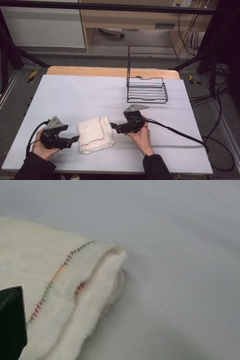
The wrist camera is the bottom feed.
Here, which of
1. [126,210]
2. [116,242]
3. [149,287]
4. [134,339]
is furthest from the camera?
[126,210]

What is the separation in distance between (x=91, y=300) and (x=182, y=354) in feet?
0.20

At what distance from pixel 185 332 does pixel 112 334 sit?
0.138ft

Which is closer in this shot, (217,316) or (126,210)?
(217,316)

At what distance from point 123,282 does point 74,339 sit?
0.167ft

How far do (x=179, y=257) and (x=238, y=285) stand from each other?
4.2cm

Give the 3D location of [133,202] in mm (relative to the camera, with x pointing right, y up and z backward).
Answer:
(11, 57, -232)

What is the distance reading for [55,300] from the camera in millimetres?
163

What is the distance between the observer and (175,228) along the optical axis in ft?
0.67

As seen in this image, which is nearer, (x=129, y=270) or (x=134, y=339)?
(x=134, y=339)

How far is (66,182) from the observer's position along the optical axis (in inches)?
10.60

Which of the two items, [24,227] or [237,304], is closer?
[237,304]

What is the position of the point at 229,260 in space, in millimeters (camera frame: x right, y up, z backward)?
(72, 6, -178)

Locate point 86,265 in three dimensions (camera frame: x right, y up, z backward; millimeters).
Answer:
(-22, 3, -174)

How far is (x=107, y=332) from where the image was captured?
16.0 centimetres

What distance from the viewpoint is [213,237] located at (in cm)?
19.3

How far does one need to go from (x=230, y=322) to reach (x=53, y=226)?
159 millimetres

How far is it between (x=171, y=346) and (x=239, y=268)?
6.9cm

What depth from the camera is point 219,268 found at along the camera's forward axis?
0.18 metres

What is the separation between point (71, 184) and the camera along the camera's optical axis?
0.27 meters

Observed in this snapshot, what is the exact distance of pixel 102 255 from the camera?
6.95 inches

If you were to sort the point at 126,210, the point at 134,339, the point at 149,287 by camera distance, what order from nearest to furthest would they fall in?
1. the point at 134,339
2. the point at 149,287
3. the point at 126,210

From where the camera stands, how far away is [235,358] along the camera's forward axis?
13.9 cm
